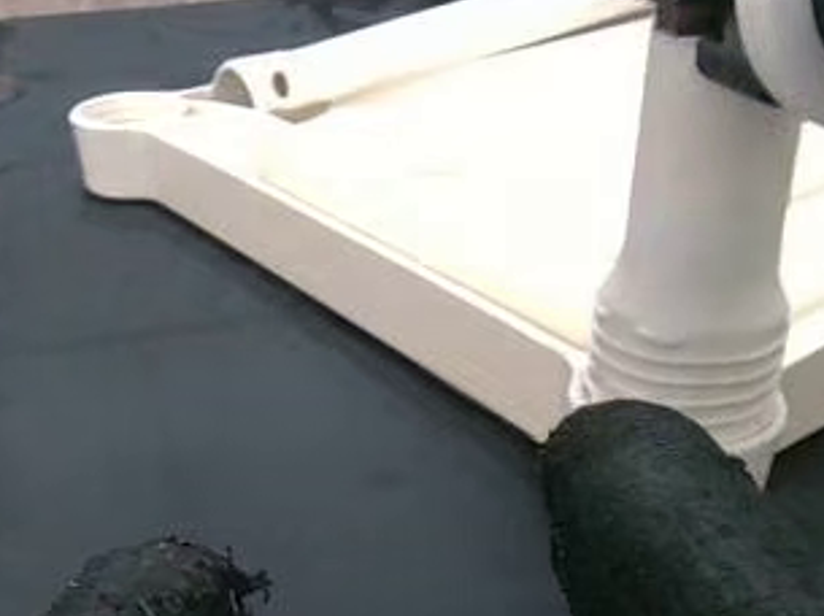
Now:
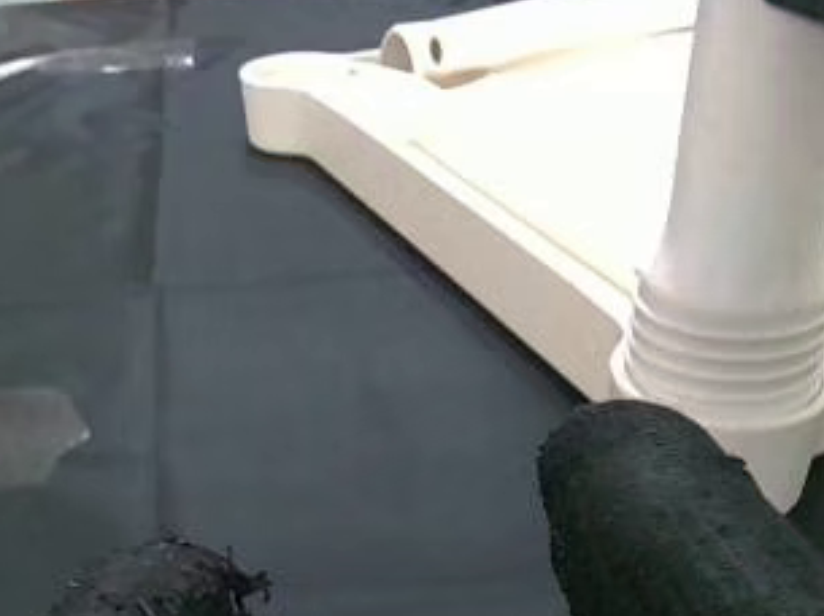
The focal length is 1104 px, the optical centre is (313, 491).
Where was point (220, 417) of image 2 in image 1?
[10, 500]
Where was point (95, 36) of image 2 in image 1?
out of view
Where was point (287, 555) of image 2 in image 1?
out of view
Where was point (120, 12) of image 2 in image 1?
out of view
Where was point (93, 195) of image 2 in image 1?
out of view
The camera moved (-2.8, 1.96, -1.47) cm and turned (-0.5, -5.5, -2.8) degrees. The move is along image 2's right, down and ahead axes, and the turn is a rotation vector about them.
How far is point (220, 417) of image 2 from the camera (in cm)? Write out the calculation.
Same point in image 1: (10, 500)
Lens distortion: small
Corrected for the turn = (10, 500) rotated by (0.5, 5.5, 2.8) degrees = (121, 478)
Disparity in x = 121 - 220 = -99 px
Pixels from centre = 121 - 313 = -192 px
Depth = (focal length * move right - pixels from centre * move ahead) / disparity = (1104 * (-2.8) - (-192) * (-1.47)) / (-99) = (-3091.2 - 282.24) / (-99) = -3373.44 / (-99) = 34.1 cm
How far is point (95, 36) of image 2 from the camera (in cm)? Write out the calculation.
Same point in image 1: out of view, so can't triangulate
Depth ~ 76.1 cm
